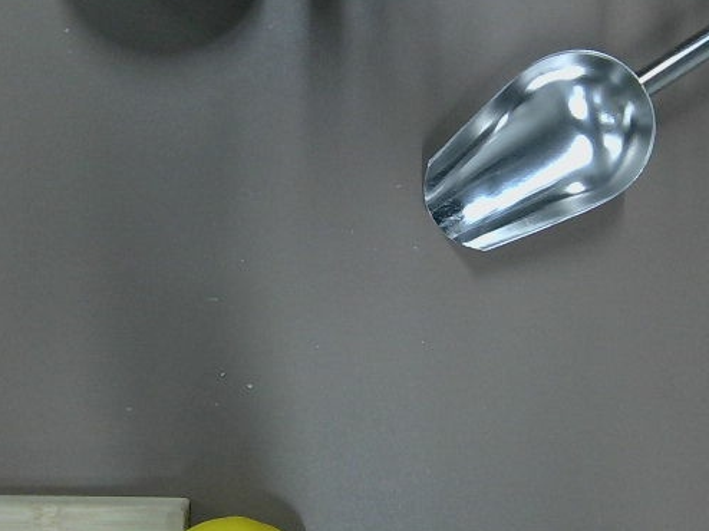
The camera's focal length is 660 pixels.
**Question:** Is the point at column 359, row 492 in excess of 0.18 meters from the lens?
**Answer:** Yes.

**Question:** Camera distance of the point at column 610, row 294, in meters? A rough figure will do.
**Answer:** Around 0.45 meters.

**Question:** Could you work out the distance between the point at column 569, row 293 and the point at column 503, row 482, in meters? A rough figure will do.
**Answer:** Around 0.13 meters.

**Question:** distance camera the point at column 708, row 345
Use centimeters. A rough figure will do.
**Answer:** Around 45 centimeters.

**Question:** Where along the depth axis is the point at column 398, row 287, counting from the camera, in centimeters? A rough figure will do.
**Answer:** Around 44 centimeters.

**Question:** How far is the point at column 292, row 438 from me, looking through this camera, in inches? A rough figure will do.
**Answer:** Around 17 inches.

